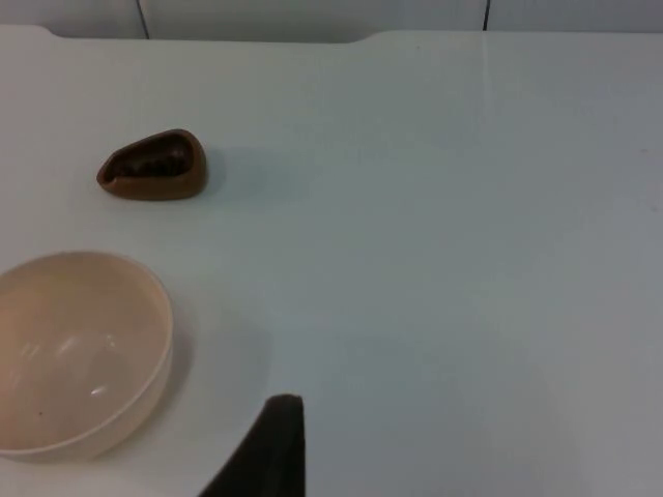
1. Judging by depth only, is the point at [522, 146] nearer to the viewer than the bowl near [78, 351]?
no
